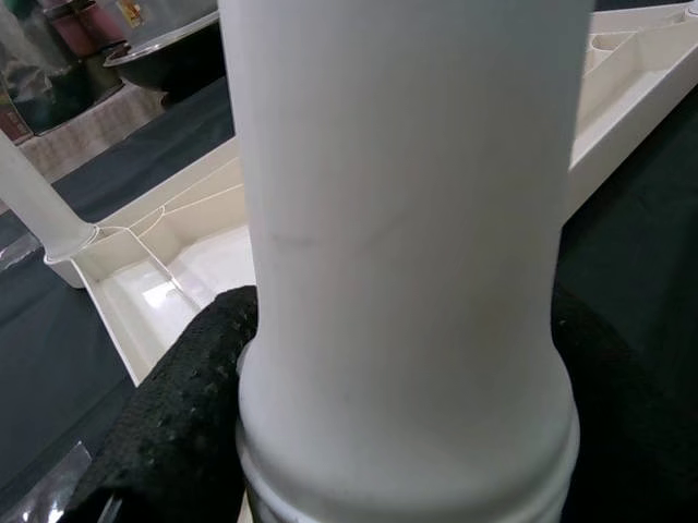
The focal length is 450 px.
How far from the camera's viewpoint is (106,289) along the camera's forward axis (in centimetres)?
37.4

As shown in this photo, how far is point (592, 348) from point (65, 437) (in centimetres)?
33.1

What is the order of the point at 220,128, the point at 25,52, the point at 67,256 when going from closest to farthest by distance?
the point at 67,256 < the point at 220,128 < the point at 25,52

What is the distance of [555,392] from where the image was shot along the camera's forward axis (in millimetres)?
62

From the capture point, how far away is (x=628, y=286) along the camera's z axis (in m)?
0.223

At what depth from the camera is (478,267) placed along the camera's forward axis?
0.058m

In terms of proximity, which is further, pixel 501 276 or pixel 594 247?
pixel 594 247

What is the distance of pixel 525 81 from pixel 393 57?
0.053ft

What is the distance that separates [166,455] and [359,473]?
0.024 meters

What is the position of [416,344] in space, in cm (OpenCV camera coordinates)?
(0.9, 1.1, 5.9)

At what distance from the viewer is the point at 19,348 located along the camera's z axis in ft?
1.265

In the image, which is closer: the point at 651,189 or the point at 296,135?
the point at 296,135

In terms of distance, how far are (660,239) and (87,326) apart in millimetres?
418

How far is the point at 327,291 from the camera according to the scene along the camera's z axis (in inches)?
2.33

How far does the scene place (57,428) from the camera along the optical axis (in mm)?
297

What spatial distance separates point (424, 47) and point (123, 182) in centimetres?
64.7

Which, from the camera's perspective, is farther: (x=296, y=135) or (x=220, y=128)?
(x=220, y=128)

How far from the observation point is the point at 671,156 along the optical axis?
28.2 cm

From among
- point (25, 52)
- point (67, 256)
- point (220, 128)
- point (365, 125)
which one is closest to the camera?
point (365, 125)

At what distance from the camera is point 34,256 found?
520mm

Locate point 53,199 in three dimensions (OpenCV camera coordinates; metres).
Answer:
(-0.259, -0.053, 0.384)

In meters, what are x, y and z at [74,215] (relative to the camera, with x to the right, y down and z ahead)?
(-0.254, -0.042, 0.404)

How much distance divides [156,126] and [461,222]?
818 millimetres
